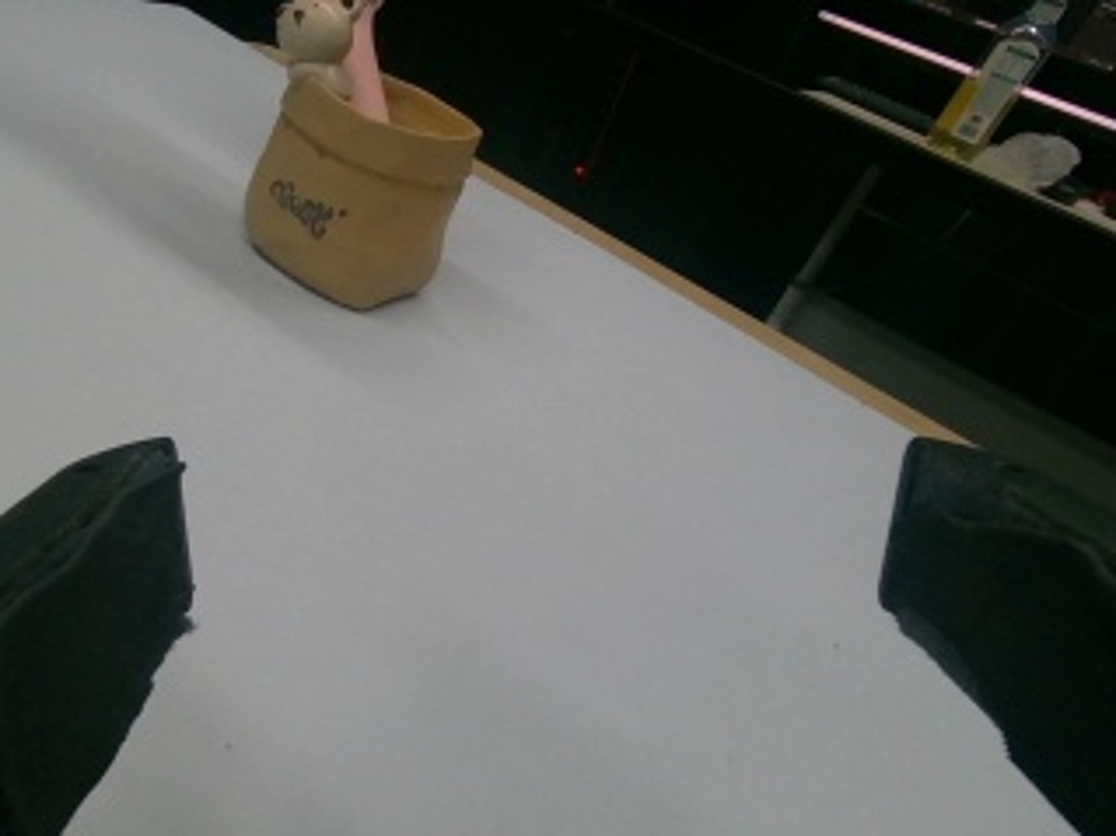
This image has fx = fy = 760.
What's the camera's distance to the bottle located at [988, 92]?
Depth: 107.1 centimeters.
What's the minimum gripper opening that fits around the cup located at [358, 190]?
About 7.8 centimeters across.
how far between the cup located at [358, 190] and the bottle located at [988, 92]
Roughly 116.7 centimeters in a straight line.
